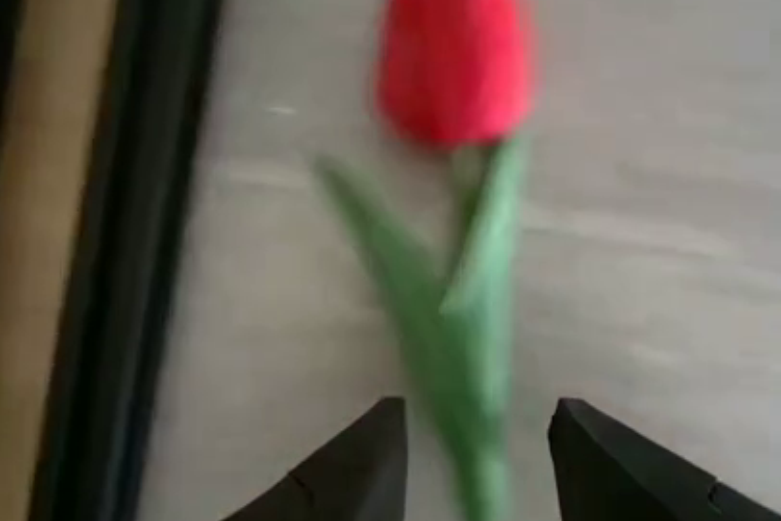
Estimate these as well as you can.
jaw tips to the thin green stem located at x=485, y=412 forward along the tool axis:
3.7 cm
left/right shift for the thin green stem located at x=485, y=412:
right 0.9 cm
